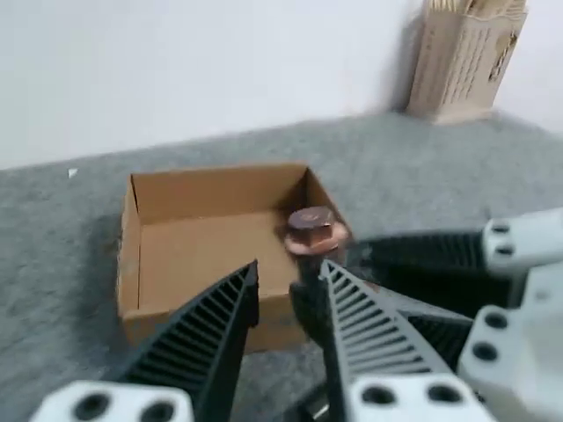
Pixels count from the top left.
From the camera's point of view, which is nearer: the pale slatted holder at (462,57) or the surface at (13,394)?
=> the surface at (13,394)
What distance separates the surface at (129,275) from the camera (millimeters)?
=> 257 millimeters
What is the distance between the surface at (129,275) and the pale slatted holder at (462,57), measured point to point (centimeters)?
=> 51.9 centimeters
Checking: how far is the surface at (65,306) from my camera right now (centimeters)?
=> 27.3 centimeters
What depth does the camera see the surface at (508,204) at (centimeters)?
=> 42.2 centimeters
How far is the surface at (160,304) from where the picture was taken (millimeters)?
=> 274 millimeters
